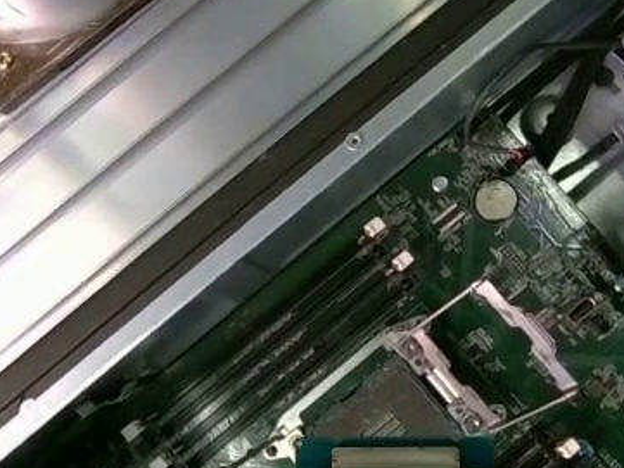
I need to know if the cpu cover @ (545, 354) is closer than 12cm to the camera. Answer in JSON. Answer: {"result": false}
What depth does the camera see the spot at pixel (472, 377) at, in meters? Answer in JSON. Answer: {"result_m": 0.323}
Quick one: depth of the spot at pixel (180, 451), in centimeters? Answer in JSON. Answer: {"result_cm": 32.7}
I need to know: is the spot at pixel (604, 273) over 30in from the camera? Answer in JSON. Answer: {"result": false}
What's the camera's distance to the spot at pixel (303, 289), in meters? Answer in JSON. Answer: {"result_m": 0.333}
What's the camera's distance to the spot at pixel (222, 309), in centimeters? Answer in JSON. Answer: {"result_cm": 33.0}
